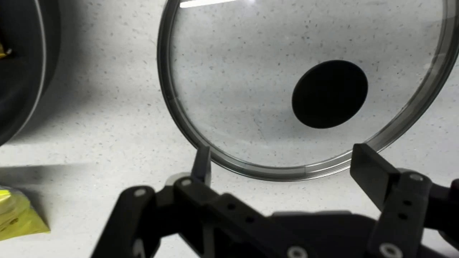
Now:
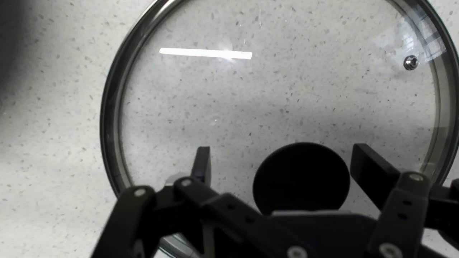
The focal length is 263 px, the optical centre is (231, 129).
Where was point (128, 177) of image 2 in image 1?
[188, 120]
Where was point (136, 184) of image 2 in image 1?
[195, 124]
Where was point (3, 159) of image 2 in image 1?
[92, 125]
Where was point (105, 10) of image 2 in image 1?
out of view
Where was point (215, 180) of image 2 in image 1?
[256, 108]
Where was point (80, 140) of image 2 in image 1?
[144, 98]
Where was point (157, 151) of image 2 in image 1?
[205, 94]
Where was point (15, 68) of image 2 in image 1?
[81, 52]
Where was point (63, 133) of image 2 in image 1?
[131, 96]
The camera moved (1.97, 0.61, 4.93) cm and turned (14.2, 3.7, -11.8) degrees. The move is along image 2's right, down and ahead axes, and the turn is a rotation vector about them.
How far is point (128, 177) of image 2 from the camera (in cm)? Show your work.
In image 1: (188, 120)
Lens distortion: small
With the camera's turn undone = (188, 120) rotated by (-14.2, -3.7, 11.8) degrees = (165, 175)
Disparity in x = 165 − 128 = 37 px
Pixels from centre = 165 − 231 = -66 px
Depth = (focal length × move right − pixels from centre × move ahead) / disparity = (263 × 1.97 − (-66) × 4.93) / 37 = (518.11 − (-325.38)) / 37 = 843.49 / 37 = 22.8 cm
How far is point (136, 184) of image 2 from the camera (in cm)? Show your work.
In image 1: (195, 124)
Lens distortion: small
With the camera's turn undone = (195, 124) rotated by (-14.2, -3.7, 11.8) degrees = (172, 181)
Disparity in x = 172 − 136 = 36 px
Pixels from centre = 172 − 231 = -59 px
Depth = (focal length × move right − pixels from centre × move ahead) / disparity = (263 × 1.97 − (-59) × 4.93) / 36 = (518.11 − (-290.87)) / 36 = 808.98 / 36 = 22.5 cm
